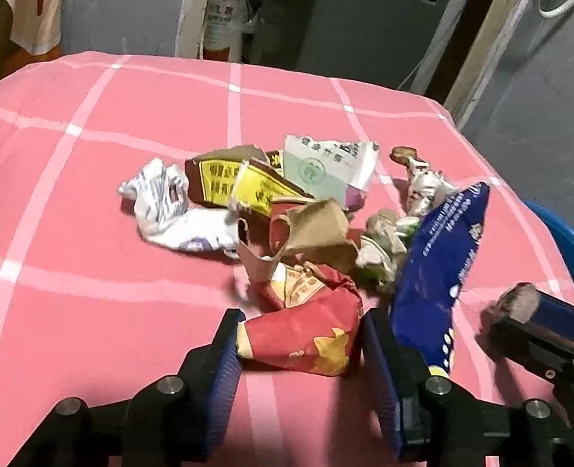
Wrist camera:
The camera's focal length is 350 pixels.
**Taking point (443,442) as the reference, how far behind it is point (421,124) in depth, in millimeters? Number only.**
251

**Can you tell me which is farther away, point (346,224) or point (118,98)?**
point (118,98)

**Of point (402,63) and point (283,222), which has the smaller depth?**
point (283,222)

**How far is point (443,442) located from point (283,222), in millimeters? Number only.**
91

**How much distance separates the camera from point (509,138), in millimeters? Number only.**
810

